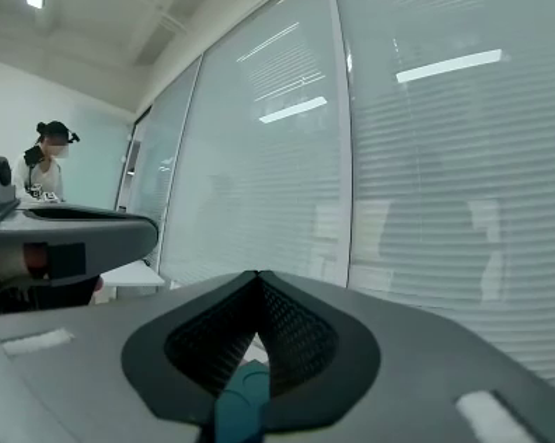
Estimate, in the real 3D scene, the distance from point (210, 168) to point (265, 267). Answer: 51.7 cm
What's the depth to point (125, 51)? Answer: 199.8 cm
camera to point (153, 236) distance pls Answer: 12.8 cm
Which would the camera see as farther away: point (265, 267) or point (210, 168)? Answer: point (210, 168)
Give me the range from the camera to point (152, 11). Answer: 140.1 cm
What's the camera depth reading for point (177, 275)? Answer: 101.3 cm
